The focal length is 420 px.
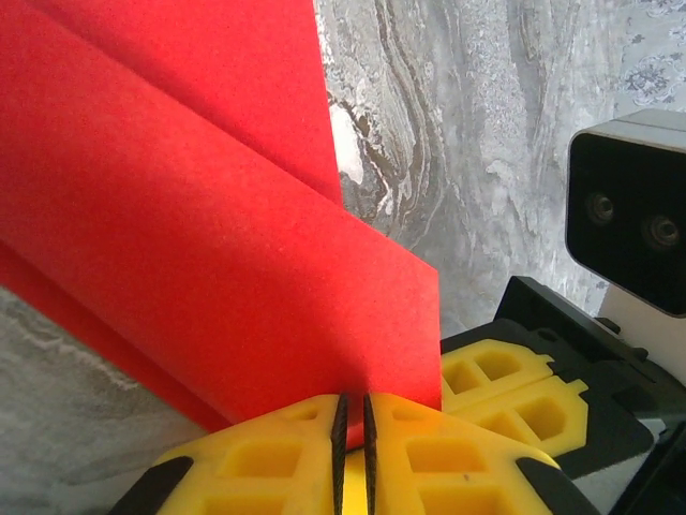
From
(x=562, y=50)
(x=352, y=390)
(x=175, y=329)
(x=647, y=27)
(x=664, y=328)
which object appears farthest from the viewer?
(x=647, y=27)

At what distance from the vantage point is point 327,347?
84 mm

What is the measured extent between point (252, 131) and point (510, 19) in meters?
0.168

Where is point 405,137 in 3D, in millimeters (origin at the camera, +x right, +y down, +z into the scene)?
(17, -36, 128)

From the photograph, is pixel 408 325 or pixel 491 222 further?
pixel 491 222

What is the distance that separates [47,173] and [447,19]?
131mm

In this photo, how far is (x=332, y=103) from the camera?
0.323 feet

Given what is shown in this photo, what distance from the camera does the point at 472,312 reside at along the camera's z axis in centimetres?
20.0

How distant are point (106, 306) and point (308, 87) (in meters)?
0.055

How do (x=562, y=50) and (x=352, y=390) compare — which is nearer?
(x=352, y=390)

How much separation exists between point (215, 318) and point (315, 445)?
27 millimetres

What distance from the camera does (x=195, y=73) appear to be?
67 millimetres

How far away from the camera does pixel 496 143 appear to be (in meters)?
0.195

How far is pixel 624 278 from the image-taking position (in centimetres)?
11.3

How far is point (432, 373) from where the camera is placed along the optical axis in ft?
0.312

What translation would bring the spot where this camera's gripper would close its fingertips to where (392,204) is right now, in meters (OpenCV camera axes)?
(0.012, -0.051, 0.034)

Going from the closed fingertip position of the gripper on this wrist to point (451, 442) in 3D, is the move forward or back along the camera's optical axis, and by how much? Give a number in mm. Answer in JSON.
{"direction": "back", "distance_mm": 23}

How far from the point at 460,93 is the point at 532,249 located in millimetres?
160

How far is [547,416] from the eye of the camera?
102 millimetres

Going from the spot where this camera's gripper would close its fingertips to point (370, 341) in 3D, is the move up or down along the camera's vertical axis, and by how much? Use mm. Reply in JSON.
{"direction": "up", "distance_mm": 18}

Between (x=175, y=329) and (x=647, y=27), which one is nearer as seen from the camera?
(x=175, y=329)

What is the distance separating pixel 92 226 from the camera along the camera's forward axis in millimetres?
57

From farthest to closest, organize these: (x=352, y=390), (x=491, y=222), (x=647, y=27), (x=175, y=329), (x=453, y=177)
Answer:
(x=647, y=27), (x=491, y=222), (x=453, y=177), (x=352, y=390), (x=175, y=329)

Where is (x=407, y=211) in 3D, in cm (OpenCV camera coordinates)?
(1.9, -1.5, 13.5)

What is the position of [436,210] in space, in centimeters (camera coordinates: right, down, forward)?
(3.2, -1.7, 15.3)

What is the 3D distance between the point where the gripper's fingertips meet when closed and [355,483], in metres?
0.016

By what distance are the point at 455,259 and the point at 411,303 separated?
0.293 ft
